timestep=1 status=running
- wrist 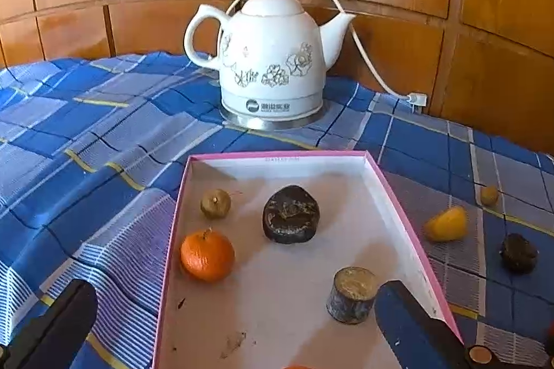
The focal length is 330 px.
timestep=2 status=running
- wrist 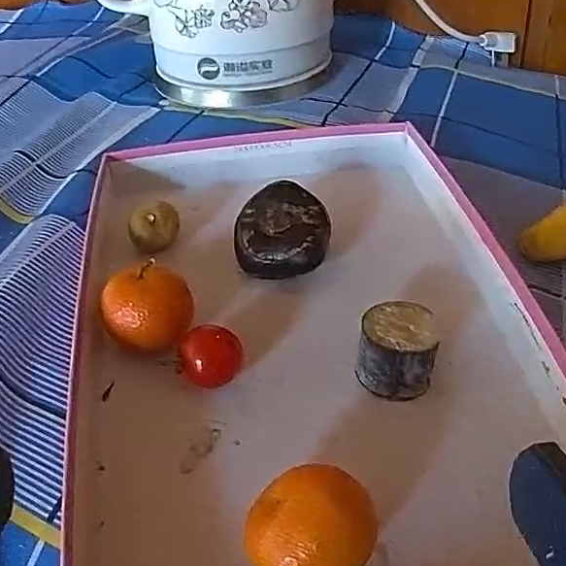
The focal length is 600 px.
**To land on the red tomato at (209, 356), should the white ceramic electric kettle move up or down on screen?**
down

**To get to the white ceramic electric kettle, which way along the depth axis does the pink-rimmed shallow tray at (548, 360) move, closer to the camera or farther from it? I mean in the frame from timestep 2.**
farther

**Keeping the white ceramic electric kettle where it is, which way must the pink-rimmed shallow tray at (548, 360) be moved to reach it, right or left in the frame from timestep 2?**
left

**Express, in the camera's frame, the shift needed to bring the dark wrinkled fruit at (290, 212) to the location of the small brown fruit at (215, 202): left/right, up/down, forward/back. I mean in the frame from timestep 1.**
6.1 centimetres left, then 0.7 centimetres up, then 2.2 centimetres forward

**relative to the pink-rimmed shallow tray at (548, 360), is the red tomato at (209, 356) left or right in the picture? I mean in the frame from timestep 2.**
left

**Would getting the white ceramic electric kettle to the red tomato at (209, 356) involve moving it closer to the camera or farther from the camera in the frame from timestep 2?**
closer

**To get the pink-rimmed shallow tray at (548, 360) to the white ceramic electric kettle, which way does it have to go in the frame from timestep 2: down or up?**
up

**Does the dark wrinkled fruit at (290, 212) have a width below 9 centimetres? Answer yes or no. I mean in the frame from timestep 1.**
yes

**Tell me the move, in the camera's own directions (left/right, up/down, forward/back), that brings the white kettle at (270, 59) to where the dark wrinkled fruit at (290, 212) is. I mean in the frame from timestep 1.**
0.2 centimetres right, then 17.3 centimetres down, then 11.8 centimetres back

